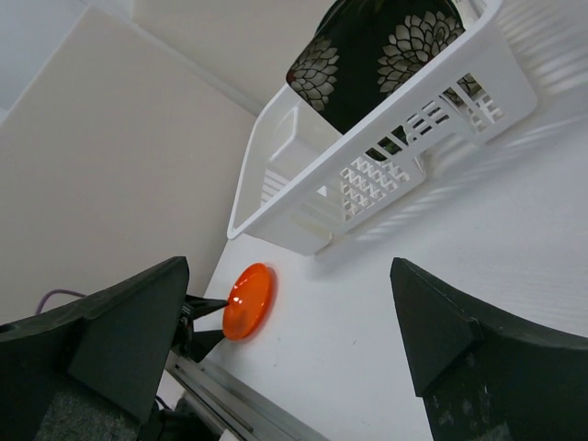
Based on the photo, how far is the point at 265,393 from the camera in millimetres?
525

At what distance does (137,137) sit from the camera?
35.36 inches

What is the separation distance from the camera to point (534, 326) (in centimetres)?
8.1

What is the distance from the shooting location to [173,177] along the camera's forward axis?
36.82 inches

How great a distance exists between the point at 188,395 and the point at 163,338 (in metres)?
0.658

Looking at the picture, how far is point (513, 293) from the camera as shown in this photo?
0.315 meters

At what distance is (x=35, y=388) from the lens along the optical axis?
65 mm

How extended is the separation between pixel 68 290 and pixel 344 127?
2.277ft

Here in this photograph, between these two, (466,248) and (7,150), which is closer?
(466,248)

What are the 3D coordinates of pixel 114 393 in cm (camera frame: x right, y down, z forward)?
(-4.8, 4.5, 9.2)

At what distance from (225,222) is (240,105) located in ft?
1.167

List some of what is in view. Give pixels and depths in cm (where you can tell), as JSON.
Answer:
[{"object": "rack", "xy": [367, 174]}, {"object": "orange plate", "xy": [250, 302], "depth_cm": 67.4}]

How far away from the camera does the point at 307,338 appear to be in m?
0.508

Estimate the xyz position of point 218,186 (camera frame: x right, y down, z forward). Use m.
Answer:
(-0.233, -0.088, 1.000)

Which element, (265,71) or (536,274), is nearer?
(536,274)

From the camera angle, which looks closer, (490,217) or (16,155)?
(490,217)

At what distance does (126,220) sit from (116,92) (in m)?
0.319

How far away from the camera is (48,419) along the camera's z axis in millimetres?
70
